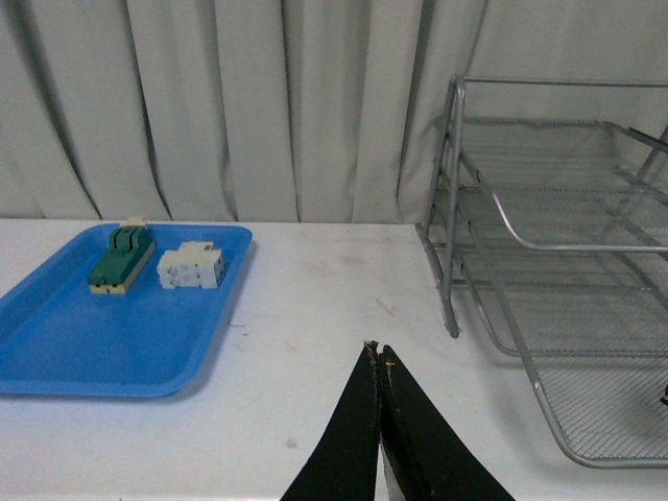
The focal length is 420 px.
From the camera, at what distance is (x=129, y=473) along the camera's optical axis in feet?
1.122

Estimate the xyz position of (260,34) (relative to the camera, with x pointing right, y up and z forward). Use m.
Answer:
(-0.098, 0.295, 0.552)

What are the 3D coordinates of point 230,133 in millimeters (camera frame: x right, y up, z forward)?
(-157, 187, 631)

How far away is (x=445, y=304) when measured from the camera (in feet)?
1.716

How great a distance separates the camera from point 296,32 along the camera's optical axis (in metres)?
0.563

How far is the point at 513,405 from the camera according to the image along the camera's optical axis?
0.404 m

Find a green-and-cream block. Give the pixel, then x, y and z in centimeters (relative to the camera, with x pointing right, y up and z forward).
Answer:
(119, 262), at (-29.1, -0.8, 56.3)

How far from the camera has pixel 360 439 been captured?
0.224 ft

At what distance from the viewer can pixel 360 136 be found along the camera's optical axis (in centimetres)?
63.0

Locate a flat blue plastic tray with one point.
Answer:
[63, 351]

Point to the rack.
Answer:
(491,208)

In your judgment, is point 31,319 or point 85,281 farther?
point 85,281

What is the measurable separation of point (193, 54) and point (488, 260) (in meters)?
0.473

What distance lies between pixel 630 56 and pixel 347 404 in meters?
0.699

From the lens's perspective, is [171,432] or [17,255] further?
[17,255]

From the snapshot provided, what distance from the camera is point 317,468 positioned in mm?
63

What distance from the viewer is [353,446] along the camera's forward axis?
67mm

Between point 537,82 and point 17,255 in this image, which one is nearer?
point 537,82

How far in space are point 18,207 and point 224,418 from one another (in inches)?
24.18

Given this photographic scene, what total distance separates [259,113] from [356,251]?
0.254m

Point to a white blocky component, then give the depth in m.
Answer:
(192, 266), 0.550 m
